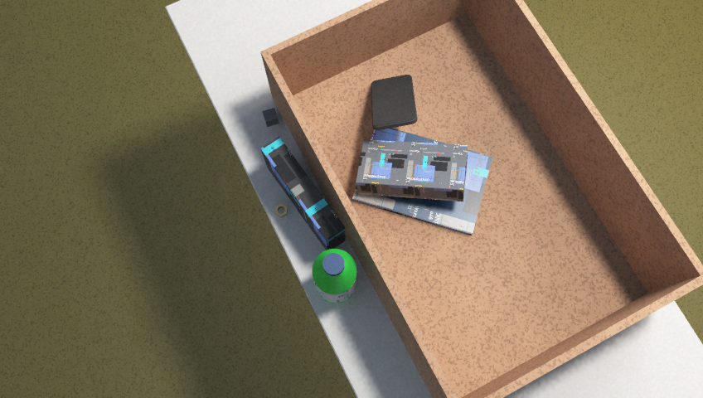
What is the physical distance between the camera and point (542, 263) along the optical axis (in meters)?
1.086

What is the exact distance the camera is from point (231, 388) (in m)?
1.891

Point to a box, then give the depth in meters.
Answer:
[412,170], 1.062 meters

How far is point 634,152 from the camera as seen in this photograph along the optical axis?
6.871ft

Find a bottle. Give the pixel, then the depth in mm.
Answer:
[335,275], 914 mm

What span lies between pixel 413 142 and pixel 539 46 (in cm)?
24.5

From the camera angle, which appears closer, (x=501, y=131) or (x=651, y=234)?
(x=651, y=234)

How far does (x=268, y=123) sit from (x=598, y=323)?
24.53 inches

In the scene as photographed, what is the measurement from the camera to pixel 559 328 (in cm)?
105.7

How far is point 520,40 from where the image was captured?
107.6 centimetres

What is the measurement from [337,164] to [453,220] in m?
0.216

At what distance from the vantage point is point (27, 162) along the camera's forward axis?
2.078 m

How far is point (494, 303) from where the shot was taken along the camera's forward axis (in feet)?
3.503

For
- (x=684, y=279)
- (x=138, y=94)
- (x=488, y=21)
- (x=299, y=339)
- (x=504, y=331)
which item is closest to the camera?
(x=684, y=279)

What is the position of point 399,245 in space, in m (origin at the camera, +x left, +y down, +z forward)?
(-0.080, 0.077, 1.093)

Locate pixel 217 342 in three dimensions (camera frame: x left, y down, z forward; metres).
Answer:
(0.388, 0.415, 1.927)

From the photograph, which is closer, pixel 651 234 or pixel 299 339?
pixel 651 234

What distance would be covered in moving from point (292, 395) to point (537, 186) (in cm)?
107.3

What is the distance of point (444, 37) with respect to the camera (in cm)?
120.0
